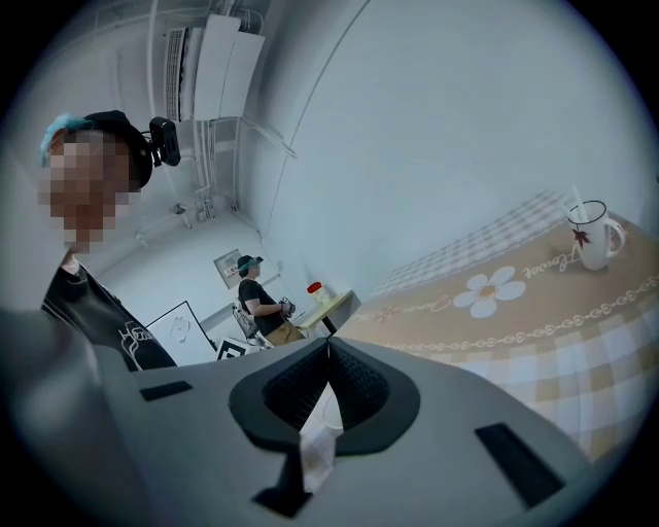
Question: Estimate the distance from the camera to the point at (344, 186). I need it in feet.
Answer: about 3.3 feet

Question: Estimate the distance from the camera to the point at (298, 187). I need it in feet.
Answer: about 4.4 feet

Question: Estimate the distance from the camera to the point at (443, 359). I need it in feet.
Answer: about 0.7 feet

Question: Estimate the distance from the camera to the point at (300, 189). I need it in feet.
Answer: about 4.3 feet

